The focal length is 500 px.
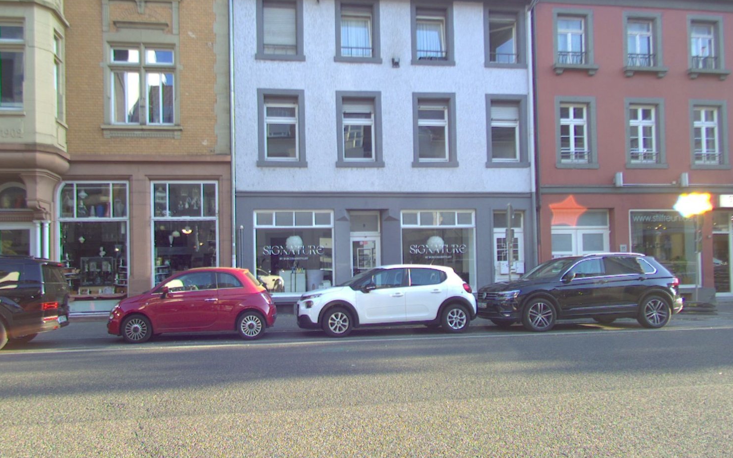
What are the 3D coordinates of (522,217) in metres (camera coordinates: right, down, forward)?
(4.83, -0.34, 16.10)

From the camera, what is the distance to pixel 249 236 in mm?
14018

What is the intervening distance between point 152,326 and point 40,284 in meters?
2.14

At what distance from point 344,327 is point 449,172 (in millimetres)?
7137

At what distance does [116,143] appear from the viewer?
13.4 metres

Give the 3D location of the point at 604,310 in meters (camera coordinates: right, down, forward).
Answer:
(5.03, 1.70, 11.07)

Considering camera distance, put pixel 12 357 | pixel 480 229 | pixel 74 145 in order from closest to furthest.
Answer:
pixel 12 357
pixel 74 145
pixel 480 229

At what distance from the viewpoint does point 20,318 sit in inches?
323

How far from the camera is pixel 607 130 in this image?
55.3ft

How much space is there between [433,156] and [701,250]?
323 inches

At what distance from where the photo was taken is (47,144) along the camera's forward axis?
39.6ft

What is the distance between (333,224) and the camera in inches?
577

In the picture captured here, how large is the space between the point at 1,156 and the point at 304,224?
794 centimetres

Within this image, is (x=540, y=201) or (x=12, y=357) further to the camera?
(x=540, y=201)

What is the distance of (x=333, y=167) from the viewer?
48.4ft

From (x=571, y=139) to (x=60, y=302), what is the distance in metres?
15.2

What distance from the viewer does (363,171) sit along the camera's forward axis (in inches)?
589

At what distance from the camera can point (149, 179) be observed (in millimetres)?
13589

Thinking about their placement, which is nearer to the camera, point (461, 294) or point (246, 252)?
point (461, 294)

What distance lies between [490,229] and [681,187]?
6.58 meters

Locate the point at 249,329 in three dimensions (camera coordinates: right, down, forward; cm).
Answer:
(-236, 199, 979)

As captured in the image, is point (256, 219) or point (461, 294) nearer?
point (461, 294)

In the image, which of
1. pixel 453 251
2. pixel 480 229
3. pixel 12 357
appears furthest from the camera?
pixel 453 251
